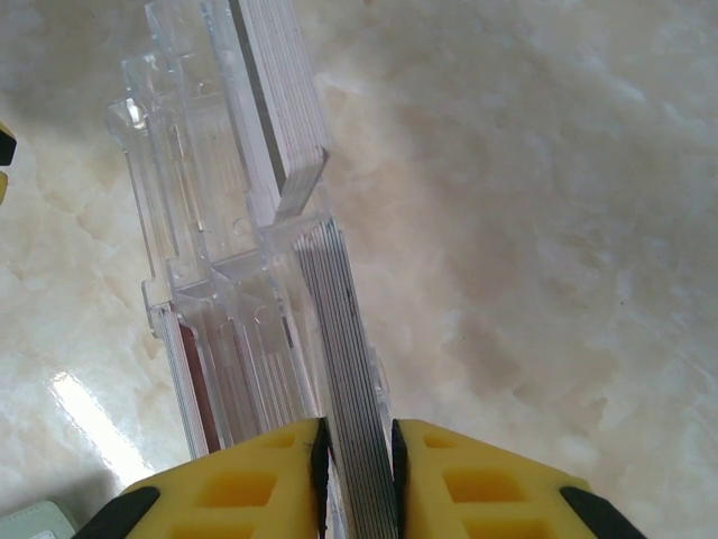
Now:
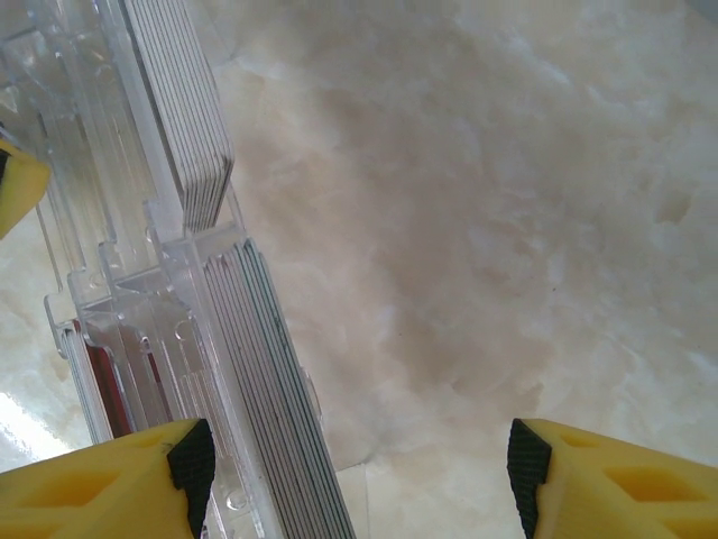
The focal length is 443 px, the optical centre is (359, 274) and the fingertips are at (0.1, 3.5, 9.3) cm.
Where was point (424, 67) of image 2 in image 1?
[499, 85]
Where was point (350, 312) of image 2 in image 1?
[416, 314]
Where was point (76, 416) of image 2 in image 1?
[162, 392]
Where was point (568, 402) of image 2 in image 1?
[633, 419]
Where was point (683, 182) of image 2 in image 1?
out of view
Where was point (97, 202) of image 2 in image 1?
[191, 200]
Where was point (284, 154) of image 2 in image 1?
[361, 163]
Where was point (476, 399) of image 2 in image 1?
[537, 407]
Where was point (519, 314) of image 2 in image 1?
[585, 326]
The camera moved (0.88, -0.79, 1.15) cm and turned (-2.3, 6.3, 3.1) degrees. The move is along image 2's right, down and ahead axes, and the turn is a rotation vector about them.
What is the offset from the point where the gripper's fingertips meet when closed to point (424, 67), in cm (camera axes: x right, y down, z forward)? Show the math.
In image 1: (499, 85)
Lens distortion: small, but the parallax is too slight for a reliable depth
Depth ≈ 20.9 cm
Right of the camera = (x − centre x) × depth ÷ focal length = (424 − 359) × 20.9 ÷ 443 = 3.1 cm
Down from the camera = (y − centre y) × depth ÷ focal length = (67 − 274) × 20.9 ÷ 443 = -9.8 cm
Offset = (right, down, depth) − fingertips = (3.1, -9.8, 20.9) − (0.1, 3.5, 9.3) = (3.0, -13.3, 11.6) cm
Between the fingers? no
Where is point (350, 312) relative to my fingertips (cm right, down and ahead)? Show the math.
In image 1: (416, 314)
Lens distortion: small
Without the rotation = (416, 314) rotated by (2.3, -6.3, -3.1) degrees = (368, 294)
Parallax in x = 368 − 350 = 18 px
Pixels from centre = 368 − 359 = 9 px
Depth = (focal length × move right − pixels from centre × move ahead) ÷ parallax = (443 × 0.88 − 9 × 1.15) ÷ 18 = (389.84 − 10.35) ÷ 18 = 379.49 ÷ 18 = 21.1 cm
Right of the camera = (x − centre x) × depth ÷ focal length = (350 − 359) × 21.1 ÷ 443 = -0.4 cm
Down from the camera = (y − centre y) × depth ÷ focal length = (312 − 274) × 21.1 ÷ 443 = 1.8 cm
Offset = (right, down, depth) − fingertips = (-0.4, 1.8, 21.1) − (0.1, 3.5, 9.3) = (-0.5, -1.7, 11.8) cm
Between the fingers? no
